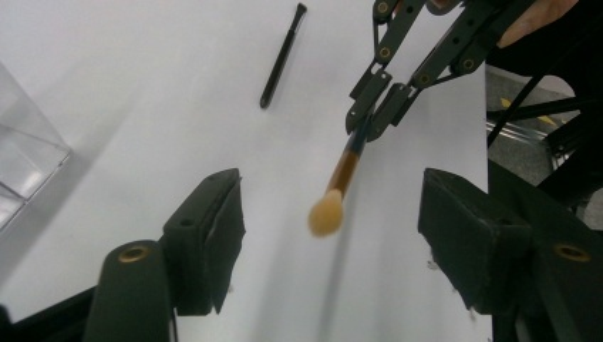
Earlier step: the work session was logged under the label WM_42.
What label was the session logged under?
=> WM_42
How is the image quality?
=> The scene is brightly lit but slightly soft and grainy.
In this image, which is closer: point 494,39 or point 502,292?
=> Point 502,292.
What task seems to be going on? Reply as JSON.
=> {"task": "handling a makeup brush with a gripper"}
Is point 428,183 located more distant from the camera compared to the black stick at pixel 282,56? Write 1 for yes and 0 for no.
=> 0
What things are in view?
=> Makeup brush, thin black stick, clear container, dark grippers, white table
